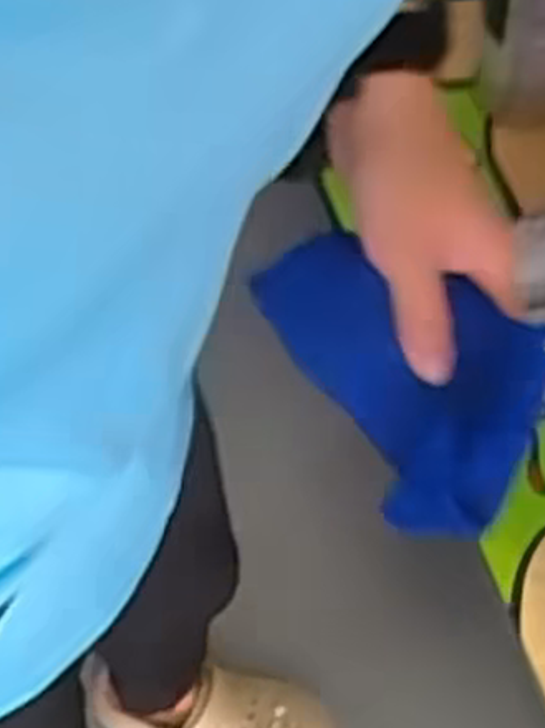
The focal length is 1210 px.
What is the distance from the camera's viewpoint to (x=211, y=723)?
3.530ft

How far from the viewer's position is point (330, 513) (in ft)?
4.551

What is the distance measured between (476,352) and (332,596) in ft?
2.997

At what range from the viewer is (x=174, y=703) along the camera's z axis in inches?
41.95

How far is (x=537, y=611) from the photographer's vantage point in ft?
2.092

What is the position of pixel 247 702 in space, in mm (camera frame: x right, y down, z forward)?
(-24, 311, 1094)

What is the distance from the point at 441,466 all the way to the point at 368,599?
0.895 metres

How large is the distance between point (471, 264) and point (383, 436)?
0.261ft

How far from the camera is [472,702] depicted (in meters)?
1.284

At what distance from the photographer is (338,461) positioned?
139.8 cm

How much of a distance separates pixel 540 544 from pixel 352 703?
2.393 ft

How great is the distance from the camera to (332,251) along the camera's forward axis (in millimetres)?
486

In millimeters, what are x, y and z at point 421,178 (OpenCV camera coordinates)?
(57, -70, 474)

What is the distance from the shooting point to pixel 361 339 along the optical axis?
0.491m

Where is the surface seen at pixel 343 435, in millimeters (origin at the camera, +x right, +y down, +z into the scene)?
(82, 83, 1402)

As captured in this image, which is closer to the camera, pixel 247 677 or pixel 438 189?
pixel 438 189

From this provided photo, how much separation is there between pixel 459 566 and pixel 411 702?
0.534 feet

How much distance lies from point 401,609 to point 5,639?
0.978 meters

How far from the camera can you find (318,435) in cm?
140.0
